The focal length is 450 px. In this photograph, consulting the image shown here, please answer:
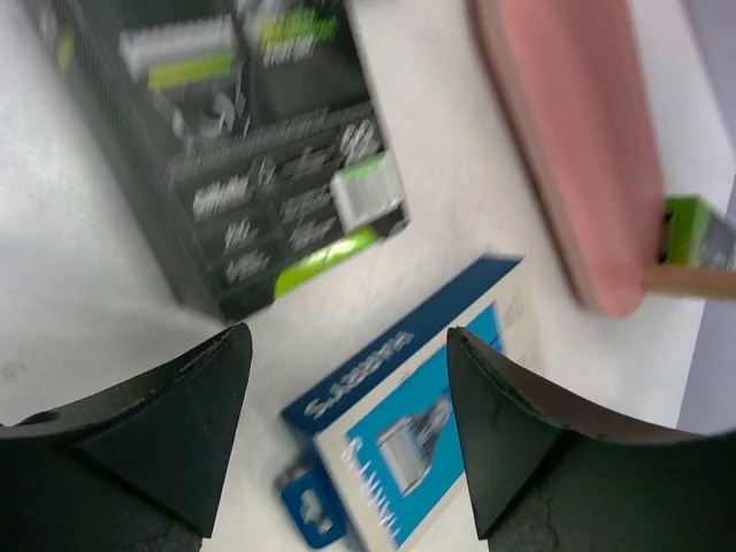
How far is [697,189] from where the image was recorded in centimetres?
63.0

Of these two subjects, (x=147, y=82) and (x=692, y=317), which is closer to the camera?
(x=147, y=82)

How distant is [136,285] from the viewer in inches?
7.35

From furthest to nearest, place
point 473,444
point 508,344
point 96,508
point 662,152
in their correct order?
point 662,152 > point 508,344 > point 473,444 > point 96,508

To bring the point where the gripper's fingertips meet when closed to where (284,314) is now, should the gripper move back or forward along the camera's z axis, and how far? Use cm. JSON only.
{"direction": "forward", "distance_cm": 8.3}

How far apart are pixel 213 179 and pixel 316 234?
44 mm

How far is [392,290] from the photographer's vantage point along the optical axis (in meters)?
0.280

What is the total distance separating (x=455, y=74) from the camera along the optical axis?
0.295 m

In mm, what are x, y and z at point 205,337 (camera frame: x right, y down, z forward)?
(-74, 26, 207)

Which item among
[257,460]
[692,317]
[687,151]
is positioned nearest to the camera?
[257,460]

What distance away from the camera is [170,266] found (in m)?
0.175

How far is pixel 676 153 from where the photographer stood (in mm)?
564

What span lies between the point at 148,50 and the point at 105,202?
0.228ft

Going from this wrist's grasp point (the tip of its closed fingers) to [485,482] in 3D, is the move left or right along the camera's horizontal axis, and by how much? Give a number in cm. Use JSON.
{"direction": "right", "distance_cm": 3.2}

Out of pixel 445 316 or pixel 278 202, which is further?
pixel 445 316

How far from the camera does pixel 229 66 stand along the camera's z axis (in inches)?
5.79

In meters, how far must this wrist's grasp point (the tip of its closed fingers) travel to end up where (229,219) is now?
0.056

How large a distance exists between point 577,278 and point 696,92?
39.4cm

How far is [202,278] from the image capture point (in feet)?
0.492

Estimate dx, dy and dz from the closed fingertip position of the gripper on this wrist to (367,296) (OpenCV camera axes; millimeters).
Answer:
(6, -8, 118)

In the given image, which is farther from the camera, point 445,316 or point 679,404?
point 679,404

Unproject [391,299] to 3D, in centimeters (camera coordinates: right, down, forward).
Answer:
(1.6, 1.1, 28.0)

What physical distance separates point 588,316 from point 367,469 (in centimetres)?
31.9

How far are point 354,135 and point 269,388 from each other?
13.2 centimetres

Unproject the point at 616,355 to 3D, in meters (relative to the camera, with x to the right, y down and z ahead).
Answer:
(0.287, 0.085, 0.512)

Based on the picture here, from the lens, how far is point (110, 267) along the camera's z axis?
0.180 metres

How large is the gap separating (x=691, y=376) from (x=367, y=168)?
794mm
